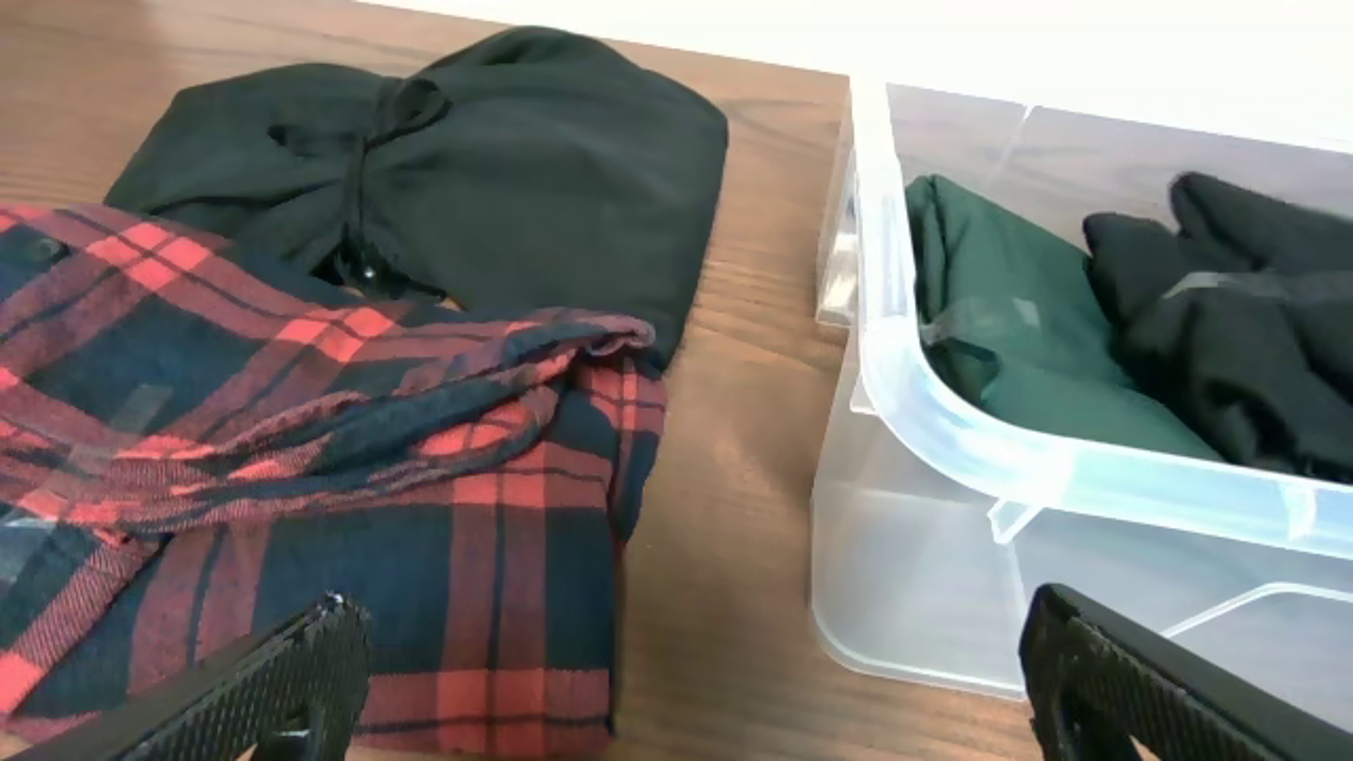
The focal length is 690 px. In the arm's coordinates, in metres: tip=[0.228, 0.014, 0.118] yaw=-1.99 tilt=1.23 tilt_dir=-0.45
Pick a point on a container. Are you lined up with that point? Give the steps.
Container: pixel (1015, 497)
Spot straight below the gripper: below the image
Error right in the image ≈ 0.056 m
Error up in the image ≈ 0.023 m
Image right, in the arm's axes = (cos(yaw), sin(yaw)) = (cos(-1.99), sin(-1.99)) = (-0.407, -0.913)
Image up, in the arm's axes = (-sin(yaw), cos(yaw)) = (0.913, -0.407)
Move = error right · image right + error up · image up = 0.056 · (-0.407, -0.913) + 0.023 · (0.913, -0.407) = (-0.002, -0.060) m
New position = tip + move = (0.228, 0.014) + (-0.002, -0.060) = (0.226, -0.046) m
Distance to move = √((-0.002)² + (-0.060)²) = 0.060 m
Lined up (within 0.02 m)? 0.060 ≥ 0.02, so no
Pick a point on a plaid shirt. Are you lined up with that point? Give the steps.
Plaid shirt: pixel (318, 466)
Spot straight below the gripper: below the image
Error right in the image ≈ -0.101 m
Error up in the image ≈ 0.083 m
Image right, in the arm's axes = (cos(yaw), sin(yaw)) = (cos(-1.99), sin(-1.99)) = (-0.407, -0.913)
Image up, in the arm's axes = (-sin(yaw), cos(yaw)) = (0.913, -0.407)
Move = error right · image right + error up · image up = -0.101 · (-0.407, -0.913) + 0.083 · (0.913, -0.407) = (0.117, 0.058) m
New position = tip + move = (0.228, 0.014) + (0.117, 0.058) = (0.345, 0.072) m
Distance to move = √(0.117² + 0.058²) = 0.131 m
Lined up (within 0.02 m)? 0.131 ≥ 0.02, so no
